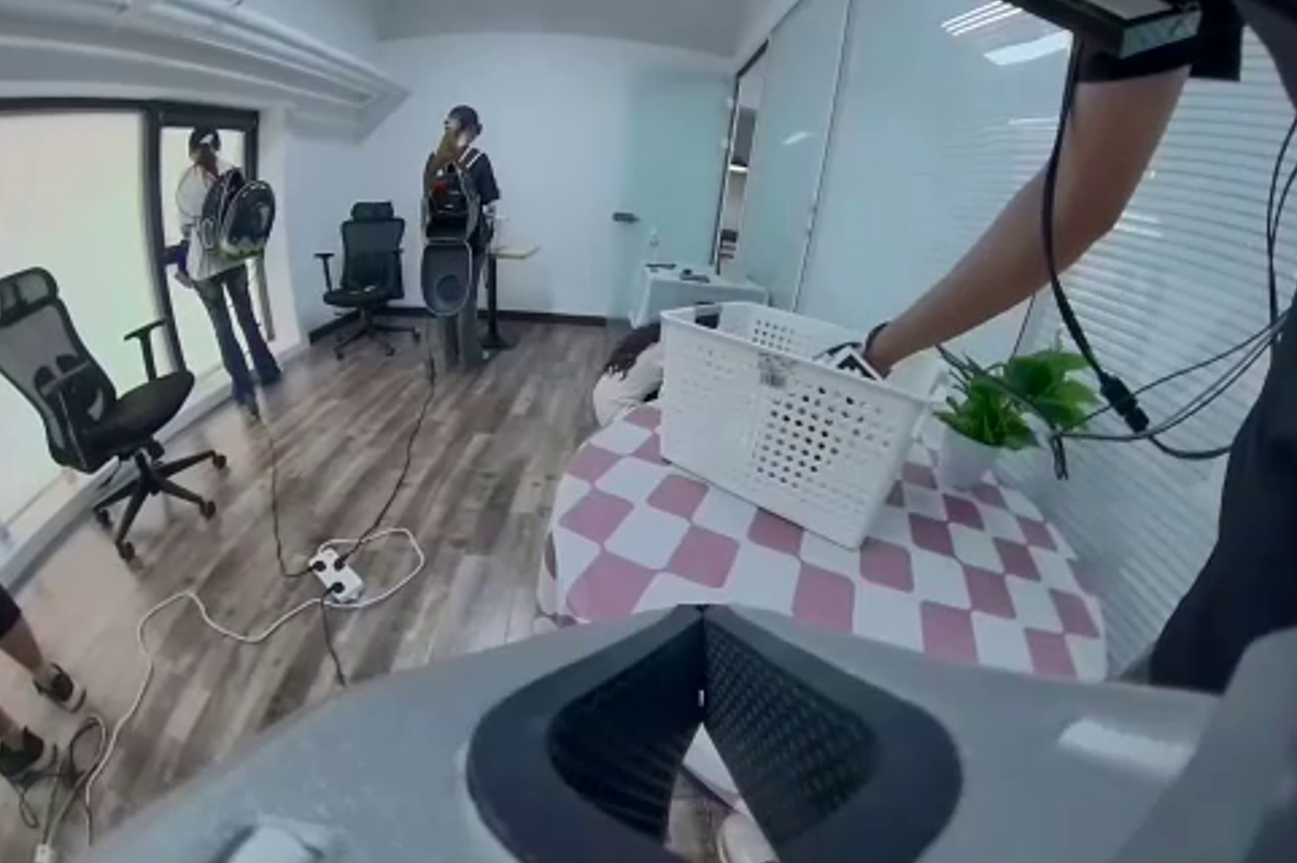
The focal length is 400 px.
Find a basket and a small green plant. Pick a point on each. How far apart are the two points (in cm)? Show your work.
Basket: at (796, 438), depth: about 46.2 cm
Small green plant: at (993, 403), depth: about 59.5 cm
Difference in the image plane: about 37.5 cm
Depth difference = 59.5 - 46.2 = 13.3 cm
Total distance = sqrt(difference in the image plane^2 + depth difference^2) = sqrt(37.5^2 + 13.3^2) = 39.8 cm
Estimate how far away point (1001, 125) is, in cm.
68.2
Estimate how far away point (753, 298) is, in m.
2.10
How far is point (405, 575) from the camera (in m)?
1.10
